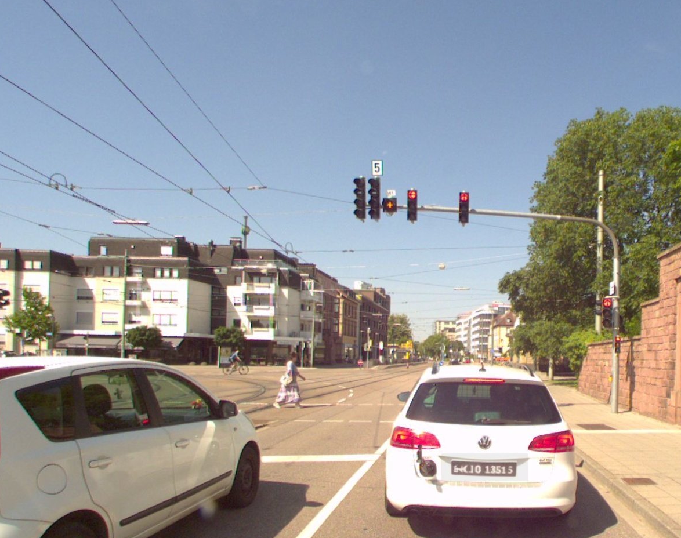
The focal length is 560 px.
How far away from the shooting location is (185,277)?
72.1 m

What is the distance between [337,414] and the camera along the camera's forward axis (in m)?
14.6

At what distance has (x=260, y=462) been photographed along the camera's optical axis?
6.15 metres

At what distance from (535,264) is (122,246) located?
2485 inches

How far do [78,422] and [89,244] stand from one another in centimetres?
7946

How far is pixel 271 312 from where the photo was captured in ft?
242

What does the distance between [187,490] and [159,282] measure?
7073cm

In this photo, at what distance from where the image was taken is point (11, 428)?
332 centimetres

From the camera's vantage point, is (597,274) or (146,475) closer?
(146,475)

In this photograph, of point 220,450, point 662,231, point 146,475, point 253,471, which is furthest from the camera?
point 662,231

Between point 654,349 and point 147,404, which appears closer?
point 147,404

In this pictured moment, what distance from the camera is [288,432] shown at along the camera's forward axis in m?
11.5

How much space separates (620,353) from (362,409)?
799 centimetres

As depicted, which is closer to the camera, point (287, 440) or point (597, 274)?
point (287, 440)

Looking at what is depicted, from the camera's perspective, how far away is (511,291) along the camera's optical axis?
27.4 m

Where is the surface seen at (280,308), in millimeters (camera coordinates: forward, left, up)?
(75339, 6918, -5209)

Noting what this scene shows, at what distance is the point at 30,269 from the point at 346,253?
5984 cm

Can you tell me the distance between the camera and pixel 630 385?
14.4 m

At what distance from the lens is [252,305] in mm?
76381

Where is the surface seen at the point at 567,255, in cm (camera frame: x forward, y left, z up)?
(2419, -1025, 69)

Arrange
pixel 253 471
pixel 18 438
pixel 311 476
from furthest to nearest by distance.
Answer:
1. pixel 311 476
2. pixel 253 471
3. pixel 18 438

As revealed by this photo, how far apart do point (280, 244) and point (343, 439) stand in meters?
11.6

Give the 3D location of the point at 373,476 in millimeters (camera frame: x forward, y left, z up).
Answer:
(6810, -420, -2536)
